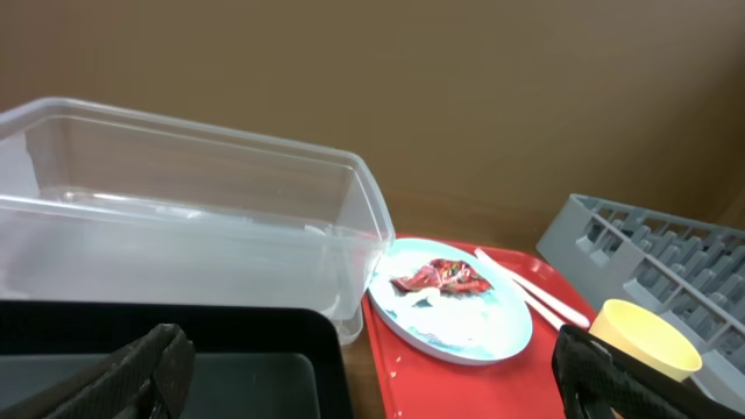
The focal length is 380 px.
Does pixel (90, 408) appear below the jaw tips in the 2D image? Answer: Yes.
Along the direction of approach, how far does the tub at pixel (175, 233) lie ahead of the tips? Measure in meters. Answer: 0.146 meters.
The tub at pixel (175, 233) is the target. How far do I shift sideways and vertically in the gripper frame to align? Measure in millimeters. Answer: Left 130 millimeters, then down 50 millimeters.
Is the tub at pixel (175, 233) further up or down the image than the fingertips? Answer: Up.
